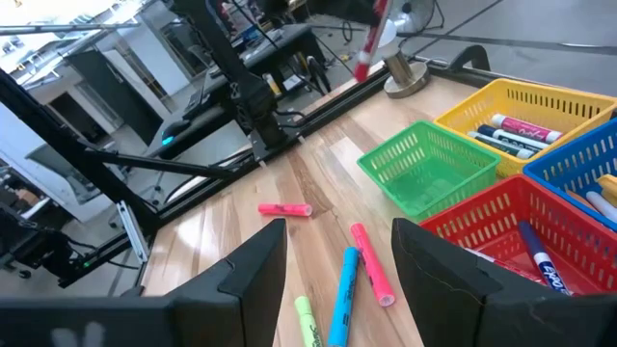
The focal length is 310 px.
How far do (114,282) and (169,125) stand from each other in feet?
6.281

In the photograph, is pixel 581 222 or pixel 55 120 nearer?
pixel 581 222

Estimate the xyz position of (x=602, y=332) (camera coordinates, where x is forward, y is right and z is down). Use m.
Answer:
(0.037, 0.035, 0.019)

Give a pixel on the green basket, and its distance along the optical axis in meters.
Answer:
(430,169), 0.443 meters

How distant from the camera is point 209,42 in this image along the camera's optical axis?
0.592m

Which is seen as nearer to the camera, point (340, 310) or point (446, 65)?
point (340, 310)

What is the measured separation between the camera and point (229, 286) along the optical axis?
0.062 meters

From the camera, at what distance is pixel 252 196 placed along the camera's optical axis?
2.126 feet

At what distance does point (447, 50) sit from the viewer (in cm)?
278.5

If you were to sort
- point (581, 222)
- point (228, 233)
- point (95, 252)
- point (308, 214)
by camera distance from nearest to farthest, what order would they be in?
point (581, 222)
point (308, 214)
point (228, 233)
point (95, 252)

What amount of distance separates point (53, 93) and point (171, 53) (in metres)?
1.466

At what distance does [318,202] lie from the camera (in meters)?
0.516

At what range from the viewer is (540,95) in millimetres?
381

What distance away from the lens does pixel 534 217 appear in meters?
0.291

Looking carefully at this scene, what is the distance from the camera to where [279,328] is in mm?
365

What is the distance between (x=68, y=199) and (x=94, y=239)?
692 millimetres

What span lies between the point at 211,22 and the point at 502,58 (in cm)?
238.6

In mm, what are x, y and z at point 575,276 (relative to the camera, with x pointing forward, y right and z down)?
(256, 220, 84)
